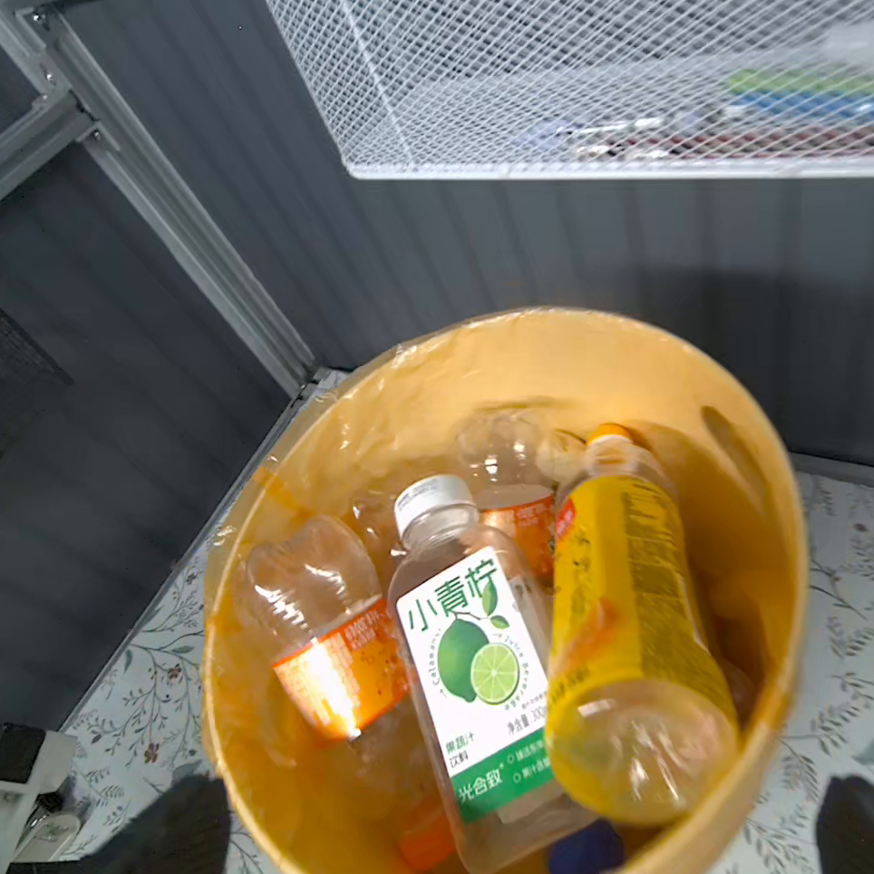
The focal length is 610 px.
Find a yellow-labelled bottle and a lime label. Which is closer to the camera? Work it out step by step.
Yellow-labelled bottle: at (626, 627), depth ≈ 20.5 cm
Lime label: at (477, 675), depth ≈ 28.4 cm
Compare the depths: 20.5 < 28.4
Answer: yellow-labelled bottle
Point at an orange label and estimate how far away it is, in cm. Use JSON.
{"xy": [325, 648], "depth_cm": 27.0}
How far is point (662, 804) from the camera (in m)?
0.199
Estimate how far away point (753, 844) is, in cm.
42.0
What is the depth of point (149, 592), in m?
0.773
